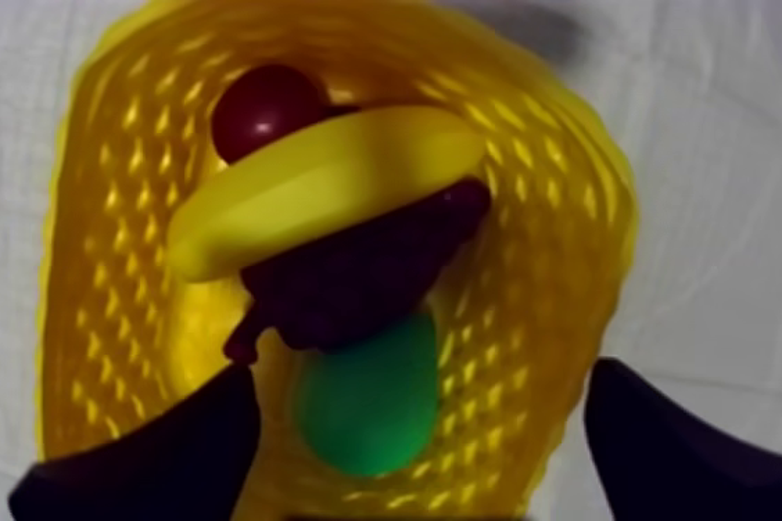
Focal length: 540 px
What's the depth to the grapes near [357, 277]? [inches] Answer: It's about 7.9 inches away.
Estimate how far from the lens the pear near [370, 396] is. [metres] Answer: 0.215 metres, roughly.
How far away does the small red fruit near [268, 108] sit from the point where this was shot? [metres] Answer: Close to 0.185 metres.
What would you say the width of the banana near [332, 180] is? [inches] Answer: Close to 1.5 inches.
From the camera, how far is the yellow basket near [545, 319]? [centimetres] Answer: The camera is 20.2 centimetres from the yellow basket near [545, 319].
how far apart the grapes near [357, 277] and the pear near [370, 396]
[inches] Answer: That's roughly 2.0 inches.
